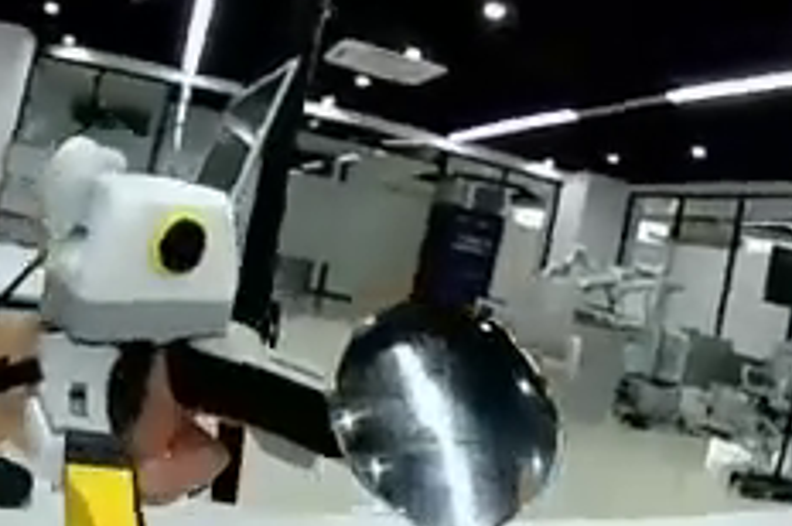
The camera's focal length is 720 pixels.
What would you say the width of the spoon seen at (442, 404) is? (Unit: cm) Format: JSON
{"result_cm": 4.0}
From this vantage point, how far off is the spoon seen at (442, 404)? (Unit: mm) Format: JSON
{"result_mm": 137}
